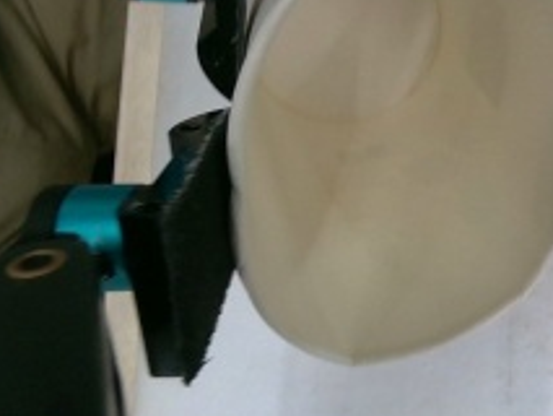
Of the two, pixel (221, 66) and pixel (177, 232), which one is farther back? Pixel (221, 66)
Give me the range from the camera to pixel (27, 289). 6.6 centimetres
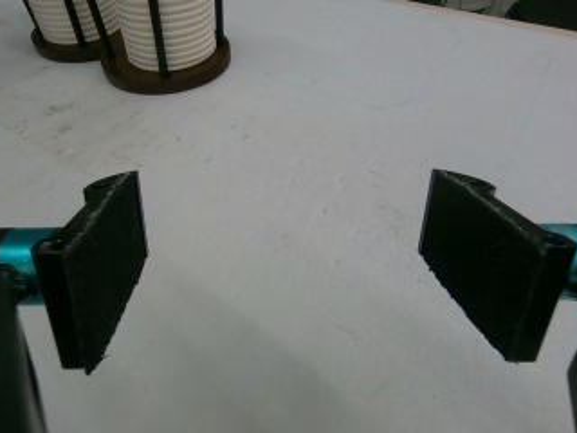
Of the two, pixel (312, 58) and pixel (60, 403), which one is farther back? Pixel (312, 58)
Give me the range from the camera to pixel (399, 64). 32.7 centimetres
